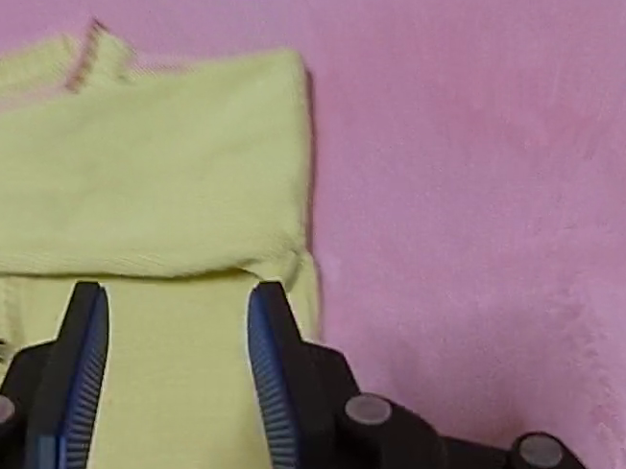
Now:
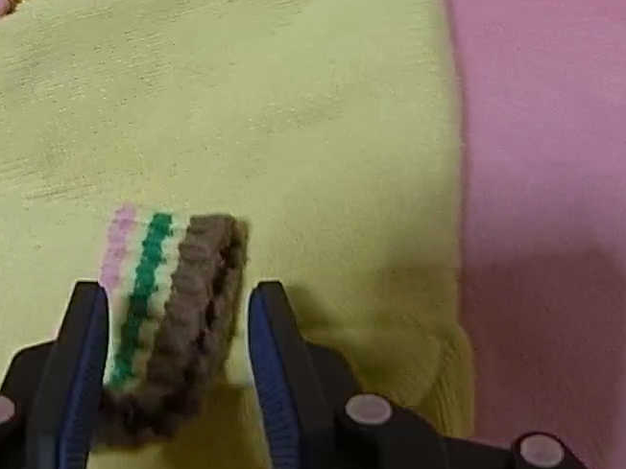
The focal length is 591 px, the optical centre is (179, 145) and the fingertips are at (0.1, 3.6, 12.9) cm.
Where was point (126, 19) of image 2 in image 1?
[138, 92]
